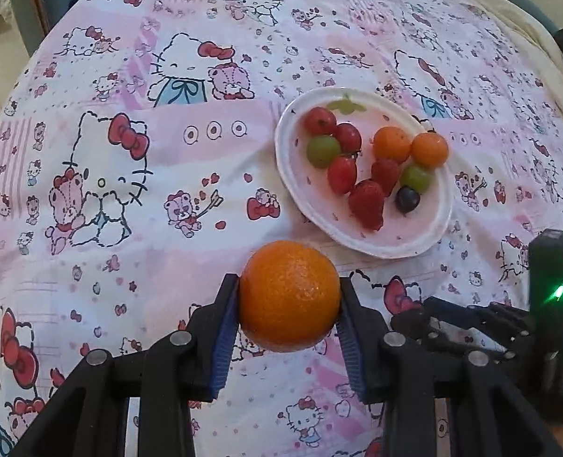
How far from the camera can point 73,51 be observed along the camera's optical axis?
0.210m

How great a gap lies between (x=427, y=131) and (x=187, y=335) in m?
0.334

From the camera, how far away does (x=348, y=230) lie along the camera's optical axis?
9.80 inches

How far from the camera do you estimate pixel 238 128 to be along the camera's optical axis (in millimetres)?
251

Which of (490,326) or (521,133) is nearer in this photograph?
(490,326)

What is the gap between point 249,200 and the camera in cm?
23.3

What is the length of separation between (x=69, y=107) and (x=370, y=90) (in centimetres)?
33.1

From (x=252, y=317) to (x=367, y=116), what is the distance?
282mm

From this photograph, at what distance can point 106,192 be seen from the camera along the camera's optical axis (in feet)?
0.685

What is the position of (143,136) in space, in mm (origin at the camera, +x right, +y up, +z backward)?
(-122, 80, -224)

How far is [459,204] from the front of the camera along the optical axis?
287mm

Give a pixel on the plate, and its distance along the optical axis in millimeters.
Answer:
(436,233), 249 millimeters

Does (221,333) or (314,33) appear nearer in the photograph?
(221,333)

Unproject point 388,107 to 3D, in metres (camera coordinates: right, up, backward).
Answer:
(0.127, 0.141, -0.301)

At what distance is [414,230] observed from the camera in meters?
0.262

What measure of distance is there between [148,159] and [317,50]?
0.260m

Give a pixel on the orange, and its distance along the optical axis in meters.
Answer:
(289, 295), 0.101 meters

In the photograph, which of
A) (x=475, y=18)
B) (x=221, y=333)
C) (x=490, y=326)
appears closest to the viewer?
(x=221, y=333)

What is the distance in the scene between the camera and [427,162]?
26.8 cm
